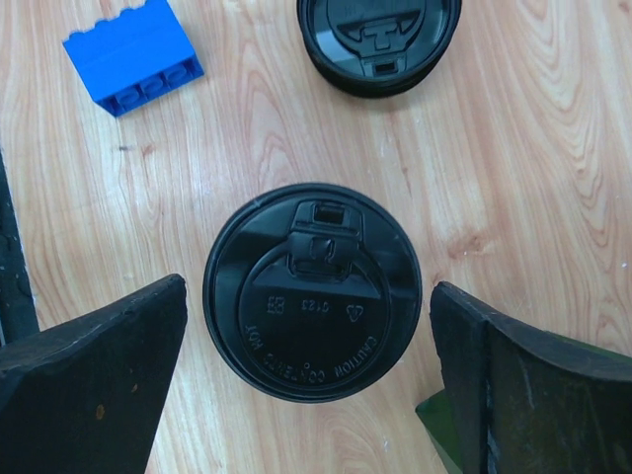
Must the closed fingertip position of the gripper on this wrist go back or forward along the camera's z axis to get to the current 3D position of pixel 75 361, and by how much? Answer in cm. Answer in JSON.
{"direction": "back", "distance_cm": 6.5}

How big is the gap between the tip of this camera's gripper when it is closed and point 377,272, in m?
0.031

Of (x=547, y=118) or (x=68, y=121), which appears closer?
(x=68, y=121)

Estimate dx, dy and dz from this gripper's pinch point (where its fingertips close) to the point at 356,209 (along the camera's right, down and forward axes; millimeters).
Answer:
(19, -28, 13)

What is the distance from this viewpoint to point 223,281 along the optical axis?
161 mm

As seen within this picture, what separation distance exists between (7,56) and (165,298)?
241 mm

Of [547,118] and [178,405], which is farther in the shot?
[547,118]

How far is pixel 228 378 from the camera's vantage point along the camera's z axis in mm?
276

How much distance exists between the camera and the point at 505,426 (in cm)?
8.4

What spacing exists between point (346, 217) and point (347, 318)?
3.9 centimetres

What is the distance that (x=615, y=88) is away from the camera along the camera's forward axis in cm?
29.9

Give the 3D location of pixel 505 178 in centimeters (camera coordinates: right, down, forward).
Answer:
(13.2, -4.1, 29.2)

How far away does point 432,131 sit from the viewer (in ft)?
0.945

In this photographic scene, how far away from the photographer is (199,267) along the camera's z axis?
0.275 meters

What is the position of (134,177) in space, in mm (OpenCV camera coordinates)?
(-116, -38, 272)

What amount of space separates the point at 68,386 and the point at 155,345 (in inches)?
1.56

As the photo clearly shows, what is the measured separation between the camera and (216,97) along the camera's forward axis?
27.7 cm

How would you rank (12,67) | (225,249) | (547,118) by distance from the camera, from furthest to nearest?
(547,118) > (12,67) > (225,249)

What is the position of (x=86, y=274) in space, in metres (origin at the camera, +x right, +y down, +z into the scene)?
(-0.145, 0.023, 0.270)

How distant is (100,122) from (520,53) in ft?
0.948

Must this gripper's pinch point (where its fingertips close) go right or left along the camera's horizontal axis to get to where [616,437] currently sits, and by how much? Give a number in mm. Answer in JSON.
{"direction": "right", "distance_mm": 42}

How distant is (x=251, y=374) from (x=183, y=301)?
0.041m

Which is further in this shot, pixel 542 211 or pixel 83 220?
pixel 542 211

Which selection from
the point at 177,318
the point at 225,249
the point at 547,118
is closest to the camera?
the point at 177,318

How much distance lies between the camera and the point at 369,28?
0.248m

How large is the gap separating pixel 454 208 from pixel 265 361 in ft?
0.602

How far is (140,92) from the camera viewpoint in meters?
0.264
